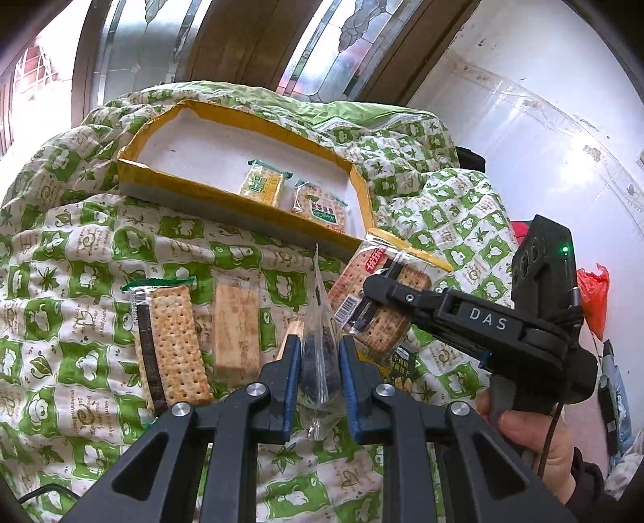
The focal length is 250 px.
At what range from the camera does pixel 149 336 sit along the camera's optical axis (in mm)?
133

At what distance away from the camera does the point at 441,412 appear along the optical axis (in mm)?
67

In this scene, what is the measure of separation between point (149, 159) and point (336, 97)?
1.012 meters

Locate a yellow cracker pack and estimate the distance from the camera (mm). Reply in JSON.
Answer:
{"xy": [262, 185], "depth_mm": 260}

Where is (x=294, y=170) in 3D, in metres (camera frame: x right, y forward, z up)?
(-0.035, 0.331, 0.154)

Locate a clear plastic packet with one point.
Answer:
[320, 342]

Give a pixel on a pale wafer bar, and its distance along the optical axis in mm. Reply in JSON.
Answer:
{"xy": [238, 326], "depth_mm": 175}

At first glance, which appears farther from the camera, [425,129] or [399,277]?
[425,129]

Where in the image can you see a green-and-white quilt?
(81, 250)

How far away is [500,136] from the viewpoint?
0.674 m

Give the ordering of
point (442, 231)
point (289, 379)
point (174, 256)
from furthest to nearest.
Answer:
point (442, 231) → point (174, 256) → point (289, 379)

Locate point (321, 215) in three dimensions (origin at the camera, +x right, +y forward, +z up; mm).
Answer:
(4, 286, 74)

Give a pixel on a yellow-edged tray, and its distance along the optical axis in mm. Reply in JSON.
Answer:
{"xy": [169, 183], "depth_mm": 178}

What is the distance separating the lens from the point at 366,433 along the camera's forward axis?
0.062 metres

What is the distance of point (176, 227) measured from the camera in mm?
198

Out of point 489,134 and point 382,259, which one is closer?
point 382,259

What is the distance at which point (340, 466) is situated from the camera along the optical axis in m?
0.153

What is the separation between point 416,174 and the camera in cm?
40.1

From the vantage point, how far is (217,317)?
6.68 inches

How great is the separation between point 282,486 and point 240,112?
0.431 m

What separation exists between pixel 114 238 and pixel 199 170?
0.452 feet

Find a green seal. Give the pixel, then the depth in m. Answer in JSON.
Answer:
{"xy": [161, 283], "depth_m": 0.160}

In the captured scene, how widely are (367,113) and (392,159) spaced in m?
0.162
